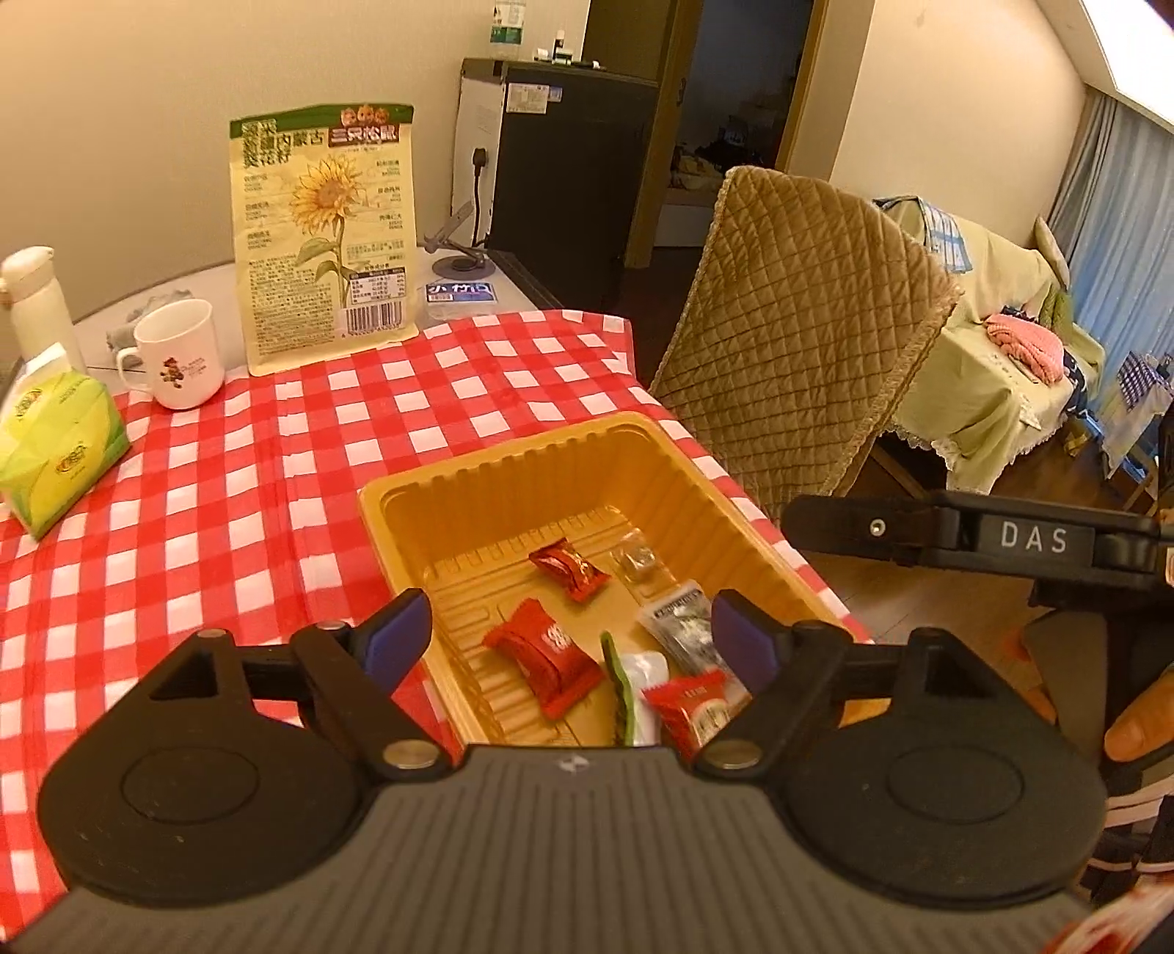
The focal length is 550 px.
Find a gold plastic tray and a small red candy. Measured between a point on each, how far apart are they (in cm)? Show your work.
Gold plastic tray: at (514, 459), depth ≈ 36.1 cm
Small red candy: at (569, 569), depth ≈ 35.5 cm
Difference across the image ≈ 8.1 cm
Depth difference = 36.1 - 35.5 = 0.6 cm
Straight-line distance = √(difference across the image² + depth difference²) = √(8.1² + 0.6²) = 8.1 cm
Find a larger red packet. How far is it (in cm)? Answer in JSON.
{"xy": [551, 655], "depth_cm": 29.7}
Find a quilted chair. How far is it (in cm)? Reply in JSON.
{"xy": [800, 330], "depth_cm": 78.4}
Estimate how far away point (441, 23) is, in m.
0.825
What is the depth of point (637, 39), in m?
2.028
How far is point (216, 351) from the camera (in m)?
0.437
